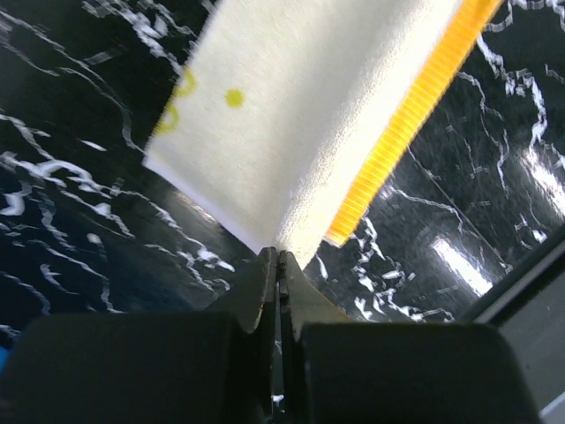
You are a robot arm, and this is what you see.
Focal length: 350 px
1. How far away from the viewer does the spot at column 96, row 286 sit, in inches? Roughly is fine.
It's about 9 in away.
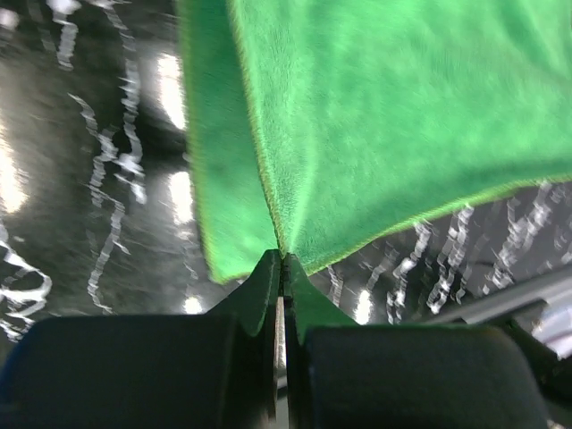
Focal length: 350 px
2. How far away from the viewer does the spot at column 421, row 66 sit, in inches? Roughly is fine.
It's about 8 in away.
